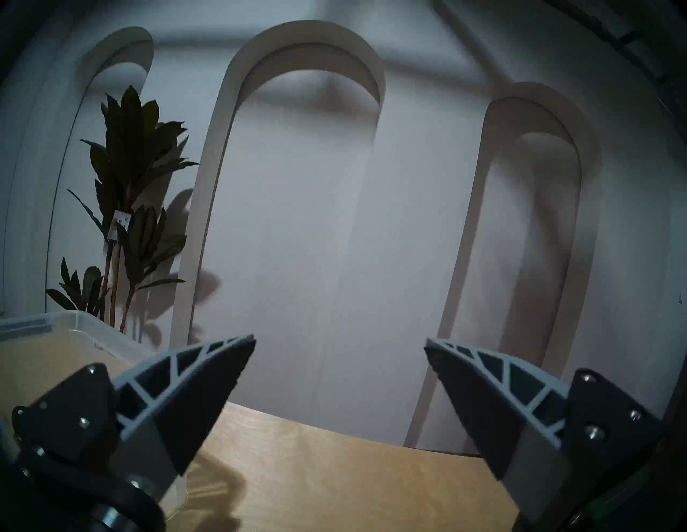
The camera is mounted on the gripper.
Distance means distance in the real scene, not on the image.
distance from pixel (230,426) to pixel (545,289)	1702 millimeters
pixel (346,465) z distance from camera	382 millimeters
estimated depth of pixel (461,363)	86 millimeters
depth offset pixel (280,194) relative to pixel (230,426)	973 millimeters
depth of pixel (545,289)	1387 millimeters
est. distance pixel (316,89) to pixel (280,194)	617 millimeters
